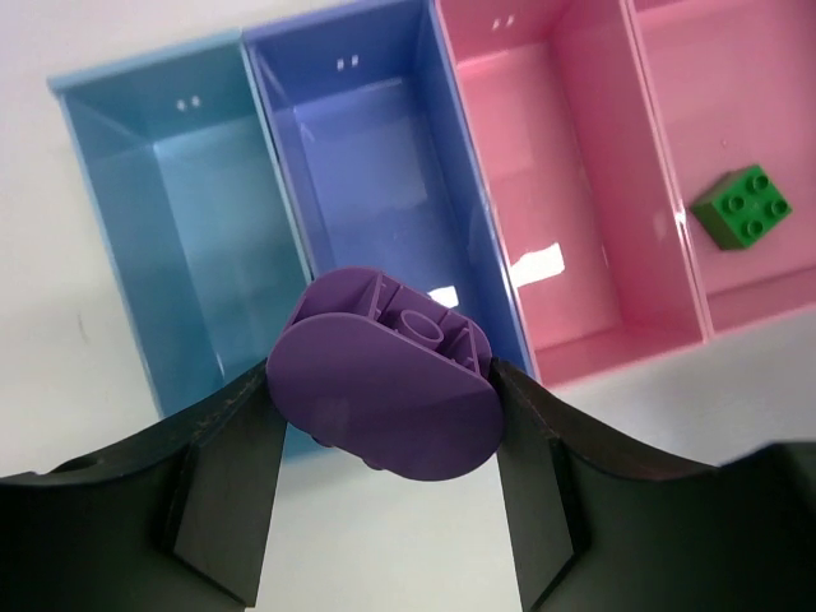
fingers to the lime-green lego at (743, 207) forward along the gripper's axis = 0.115m
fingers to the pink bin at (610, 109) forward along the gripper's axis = 0.131m
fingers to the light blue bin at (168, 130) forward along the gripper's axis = 0.144m
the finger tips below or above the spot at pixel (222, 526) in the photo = above
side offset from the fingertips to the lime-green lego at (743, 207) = 0.174m right
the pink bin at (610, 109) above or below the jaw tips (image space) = above
